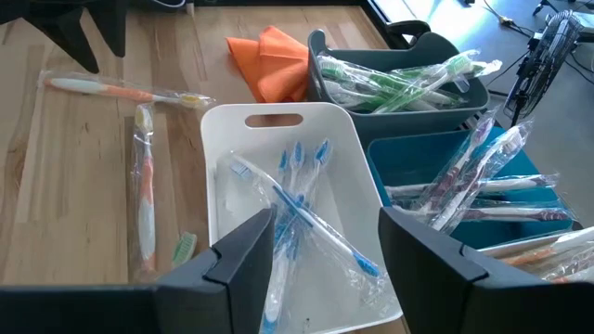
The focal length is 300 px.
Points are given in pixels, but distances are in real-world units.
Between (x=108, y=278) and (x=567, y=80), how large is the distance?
303.6cm

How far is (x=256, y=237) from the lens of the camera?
0.259ft

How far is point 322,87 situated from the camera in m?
0.31

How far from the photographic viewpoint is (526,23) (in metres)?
2.60

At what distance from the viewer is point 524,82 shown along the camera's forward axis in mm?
1541

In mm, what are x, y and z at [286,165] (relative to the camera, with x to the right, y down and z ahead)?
(-17, -1, 311)

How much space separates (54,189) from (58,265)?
0.249 feet

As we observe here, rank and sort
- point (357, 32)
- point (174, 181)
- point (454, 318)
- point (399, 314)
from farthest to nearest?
point (357, 32), point (174, 181), point (399, 314), point (454, 318)

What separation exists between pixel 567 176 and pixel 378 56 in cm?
186.6

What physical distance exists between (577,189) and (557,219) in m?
1.83

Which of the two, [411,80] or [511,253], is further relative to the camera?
[411,80]

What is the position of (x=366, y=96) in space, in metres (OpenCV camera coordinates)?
(0.077, -0.086, 0.367)

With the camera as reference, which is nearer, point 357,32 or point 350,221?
point 350,221

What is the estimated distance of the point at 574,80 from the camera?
2.27 meters

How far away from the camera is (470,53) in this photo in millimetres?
358

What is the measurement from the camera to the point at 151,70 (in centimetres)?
38.2

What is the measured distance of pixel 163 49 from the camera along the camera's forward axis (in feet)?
1.34

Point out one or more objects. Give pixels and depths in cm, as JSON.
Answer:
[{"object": "white bin", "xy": [277, 118], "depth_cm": 31.0}]
